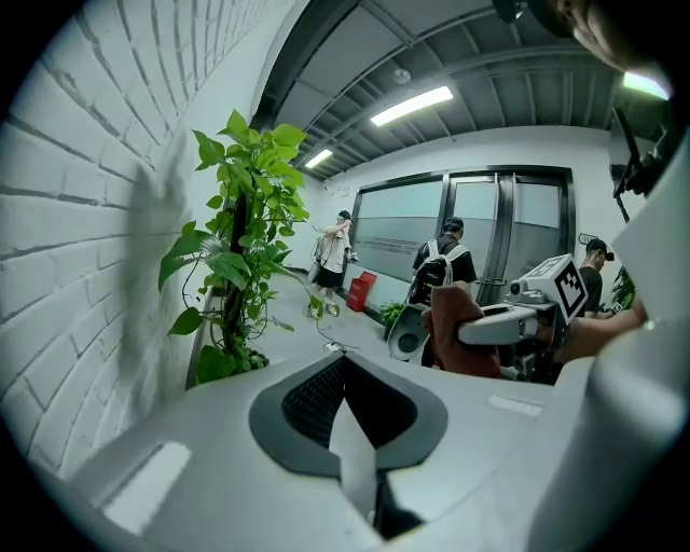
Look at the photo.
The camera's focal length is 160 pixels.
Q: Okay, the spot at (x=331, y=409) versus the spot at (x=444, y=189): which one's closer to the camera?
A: The spot at (x=331, y=409) sits closer.
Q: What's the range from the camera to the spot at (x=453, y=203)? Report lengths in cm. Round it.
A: It's roughly 204 centimeters from the lens.
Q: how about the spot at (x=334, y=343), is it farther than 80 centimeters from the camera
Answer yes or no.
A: yes
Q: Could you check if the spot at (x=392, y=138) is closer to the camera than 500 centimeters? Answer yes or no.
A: yes
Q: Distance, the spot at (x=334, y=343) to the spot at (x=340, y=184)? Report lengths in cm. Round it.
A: About 428 centimeters, straight-line.
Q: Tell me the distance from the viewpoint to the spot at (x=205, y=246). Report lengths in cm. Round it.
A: Maybe 35 centimeters.
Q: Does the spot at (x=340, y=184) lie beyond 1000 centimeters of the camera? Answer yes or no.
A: no
